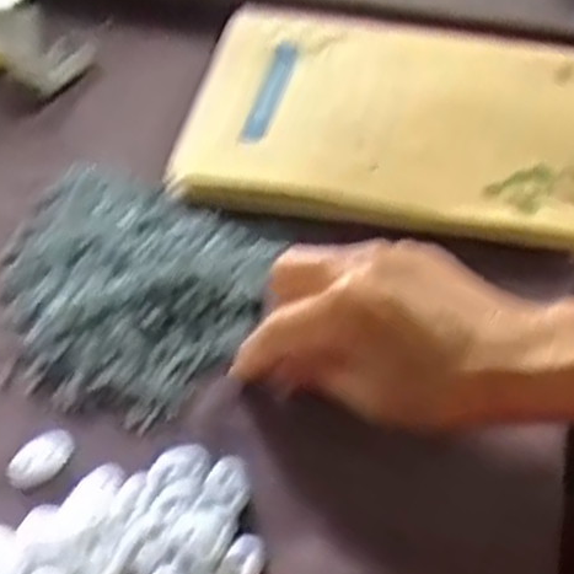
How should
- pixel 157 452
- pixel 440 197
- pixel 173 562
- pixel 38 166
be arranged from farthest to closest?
pixel 38 166 > pixel 440 197 > pixel 157 452 > pixel 173 562

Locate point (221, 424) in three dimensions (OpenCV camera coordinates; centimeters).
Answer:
(-2.7, 5.8, 40.2)

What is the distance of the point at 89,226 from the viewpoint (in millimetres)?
467

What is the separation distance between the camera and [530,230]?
44.5 cm

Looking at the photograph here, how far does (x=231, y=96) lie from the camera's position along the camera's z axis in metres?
0.499

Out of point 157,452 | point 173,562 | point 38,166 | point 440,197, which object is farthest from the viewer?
point 38,166

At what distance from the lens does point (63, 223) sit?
47.3cm

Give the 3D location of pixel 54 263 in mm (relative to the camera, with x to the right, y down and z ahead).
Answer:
(-107, -10, 458)

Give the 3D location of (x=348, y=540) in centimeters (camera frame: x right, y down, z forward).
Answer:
(2.3, 9.8, 36.0)

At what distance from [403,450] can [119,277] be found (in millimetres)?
153

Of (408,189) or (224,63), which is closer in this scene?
(408,189)

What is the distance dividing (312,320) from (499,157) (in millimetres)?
166

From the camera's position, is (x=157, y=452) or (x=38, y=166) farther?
(x=38, y=166)

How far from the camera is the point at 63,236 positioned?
46.6 cm

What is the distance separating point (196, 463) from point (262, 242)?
0.378 feet

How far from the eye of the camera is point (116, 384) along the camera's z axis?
1.368 feet

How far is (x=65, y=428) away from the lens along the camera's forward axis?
405 millimetres

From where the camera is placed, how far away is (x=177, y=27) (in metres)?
0.583

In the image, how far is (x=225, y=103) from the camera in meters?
0.497

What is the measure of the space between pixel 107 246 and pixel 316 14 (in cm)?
19.9

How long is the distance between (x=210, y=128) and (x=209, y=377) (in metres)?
0.137

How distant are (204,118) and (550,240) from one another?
7.20 inches
